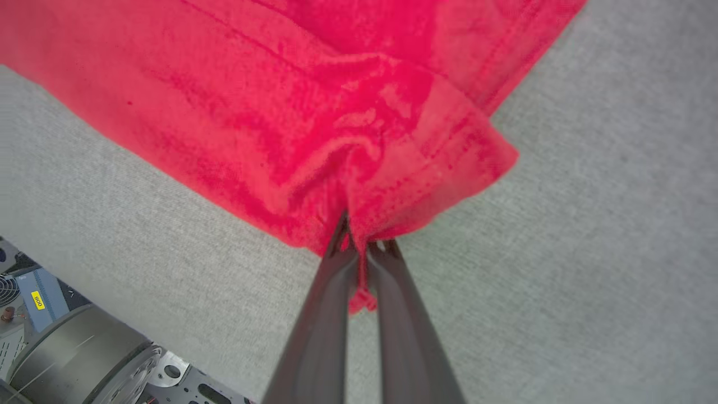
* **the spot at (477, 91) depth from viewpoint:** 10 centimeters
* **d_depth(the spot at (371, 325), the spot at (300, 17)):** 3 centimeters
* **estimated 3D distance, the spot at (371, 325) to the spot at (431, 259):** 4 centimeters
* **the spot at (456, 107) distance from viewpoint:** 10 centimeters
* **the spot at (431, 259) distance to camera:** 12 centimeters
